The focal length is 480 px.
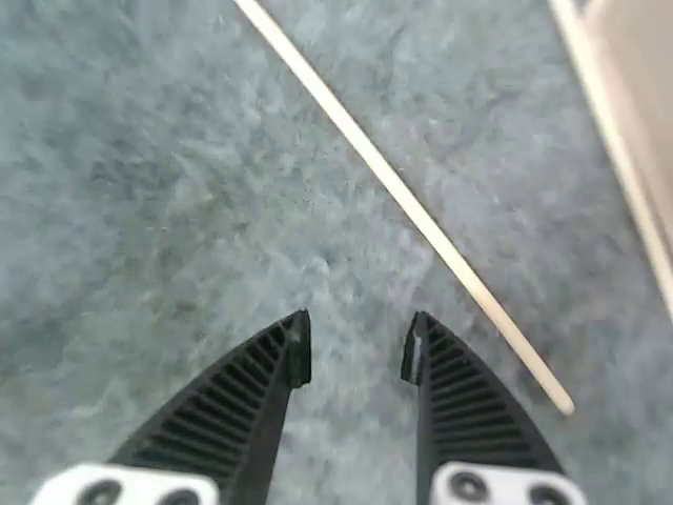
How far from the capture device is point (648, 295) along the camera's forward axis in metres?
0.184

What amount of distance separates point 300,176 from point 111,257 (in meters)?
0.075

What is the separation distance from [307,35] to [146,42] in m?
0.058

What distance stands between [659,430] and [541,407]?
49 millimetres

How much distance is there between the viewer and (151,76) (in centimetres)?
17.4

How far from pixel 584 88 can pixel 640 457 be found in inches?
5.69

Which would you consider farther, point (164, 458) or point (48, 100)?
point (48, 100)

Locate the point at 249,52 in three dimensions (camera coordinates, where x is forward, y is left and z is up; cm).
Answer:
(17.6, 3.0, 7.2)

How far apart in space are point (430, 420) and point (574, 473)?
0.429 feet

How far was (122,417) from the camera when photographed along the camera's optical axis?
177 mm

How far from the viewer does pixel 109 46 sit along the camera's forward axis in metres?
0.173

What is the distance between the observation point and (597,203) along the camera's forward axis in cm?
18.3

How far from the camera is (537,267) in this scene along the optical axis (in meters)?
0.182

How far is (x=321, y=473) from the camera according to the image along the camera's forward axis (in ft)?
0.595

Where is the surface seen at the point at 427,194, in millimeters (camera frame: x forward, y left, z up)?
(180, -36, 20)

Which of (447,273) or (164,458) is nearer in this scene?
(164,458)

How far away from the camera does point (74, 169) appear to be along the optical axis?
6.85 inches

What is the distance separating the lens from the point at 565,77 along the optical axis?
0.594 ft

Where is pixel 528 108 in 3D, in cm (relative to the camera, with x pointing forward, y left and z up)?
(18.1, -7.4, 5.3)

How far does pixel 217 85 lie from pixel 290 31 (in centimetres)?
3.4

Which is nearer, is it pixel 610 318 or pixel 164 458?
pixel 164 458
